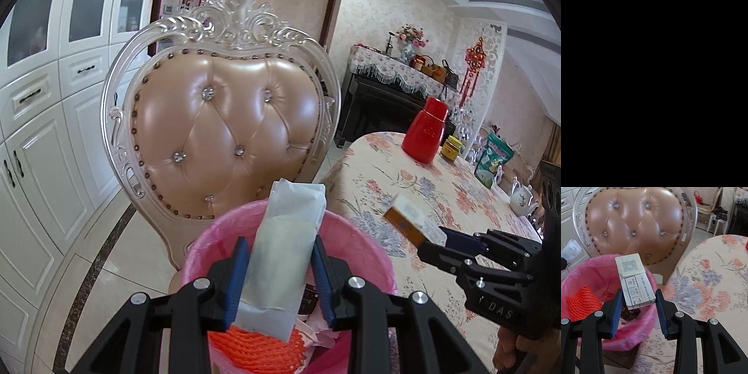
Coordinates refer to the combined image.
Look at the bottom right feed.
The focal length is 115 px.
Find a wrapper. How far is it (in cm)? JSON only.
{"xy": [571, 251], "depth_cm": 15.5}
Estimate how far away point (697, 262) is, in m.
0.34
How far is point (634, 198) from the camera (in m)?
0.39
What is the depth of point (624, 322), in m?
0.30
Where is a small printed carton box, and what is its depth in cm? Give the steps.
Location: (634, 279)
Endpoints: (621, 284), (647, 277)
Size in pixels = sqrt((647 - 621)^2 + (284 - 277)^2) = 27 px
Actual size ≈ 3.0 cm
Depth = focal length * actual size / size in pixels = 115 * 3.0 / 27 = 12.8 cm
